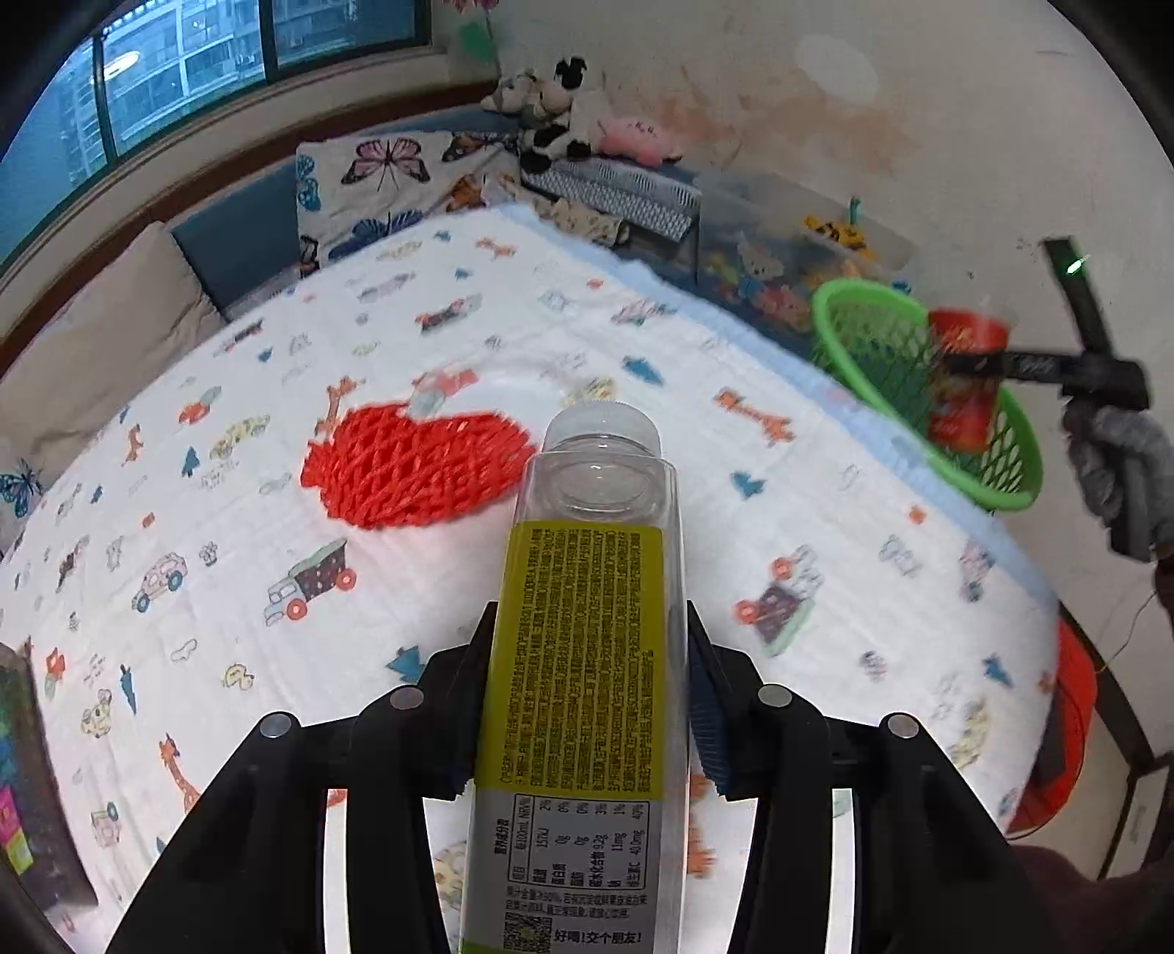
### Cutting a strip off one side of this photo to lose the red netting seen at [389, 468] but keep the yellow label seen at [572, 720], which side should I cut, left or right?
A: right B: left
B

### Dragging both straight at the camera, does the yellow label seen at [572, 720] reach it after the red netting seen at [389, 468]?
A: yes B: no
B

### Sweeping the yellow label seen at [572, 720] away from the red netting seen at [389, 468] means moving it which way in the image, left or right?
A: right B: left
A

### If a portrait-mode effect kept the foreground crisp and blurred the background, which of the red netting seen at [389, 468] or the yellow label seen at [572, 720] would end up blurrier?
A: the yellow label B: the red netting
B

